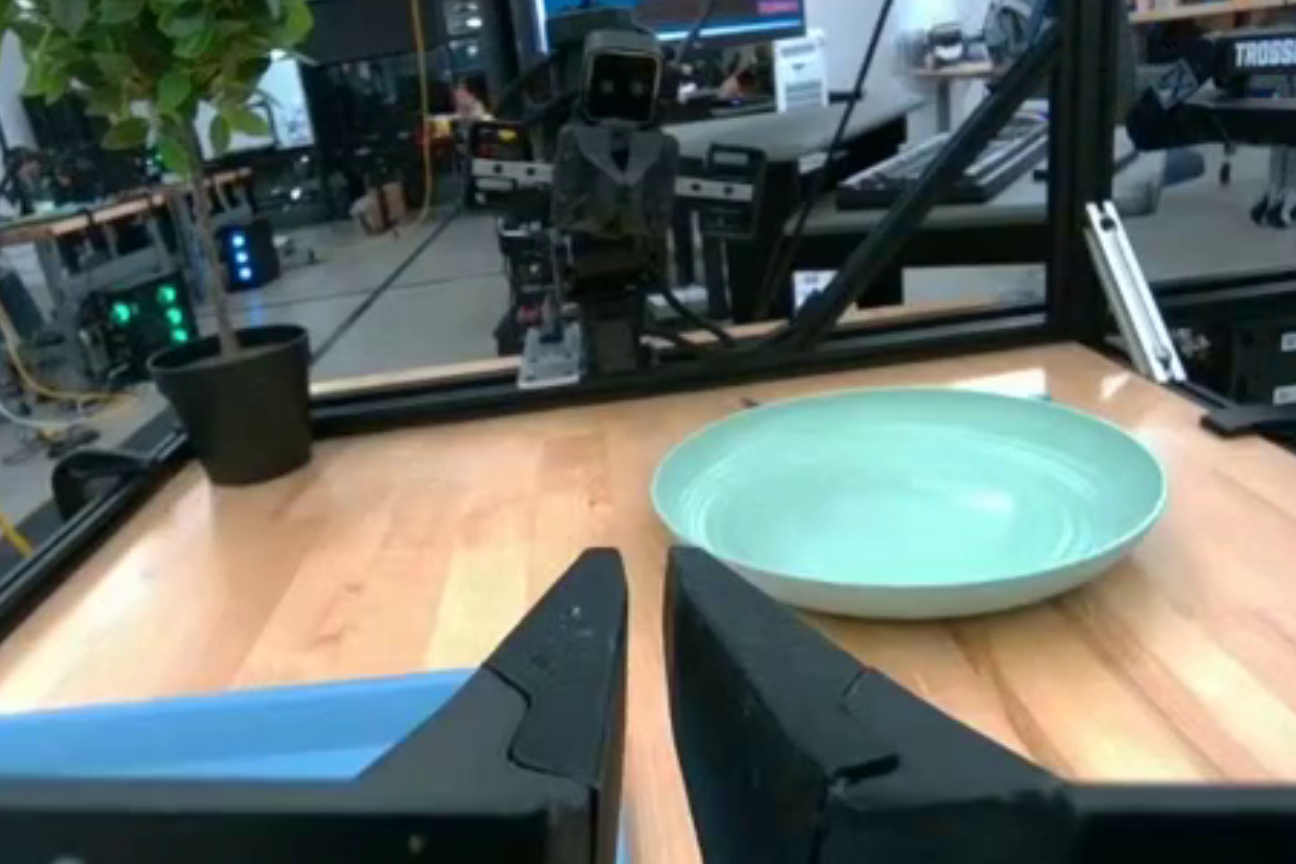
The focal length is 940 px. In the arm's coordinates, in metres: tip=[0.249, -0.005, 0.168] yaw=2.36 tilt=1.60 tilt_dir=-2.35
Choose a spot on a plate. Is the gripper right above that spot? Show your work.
Plate: pixel (894, 502)
Where the gripper would land: below the picture
Error right in the picture ~ 0.151 m
Error up in the picture ~ 0.380 m
Picture right, in the arm's axes = (cos(yaw), sin(yaw)) = (cos(2.36), sin(2.36)) = (-0.710, 0.704)
Picture up, in the arm's axes = (-sin(yaw), cos(yaw)) = (-0.704, -0.710)
Move = error right * picture right + error up * picture up = 0.151 * (-0.710, 0.704) + 0.380 * (-0.704, -0.710) = (-0.375, -0.163) m
New position = tip + move = (0.249, -0.005) + (-0.375, -0.163) = (-0.126, -0.168) m
Distance to move = sqrt((-0.375)**2 + (-0.163)**2) = 0.409 m
Lined up (within 0.02 m)? 0.409 >= 0.02, so no
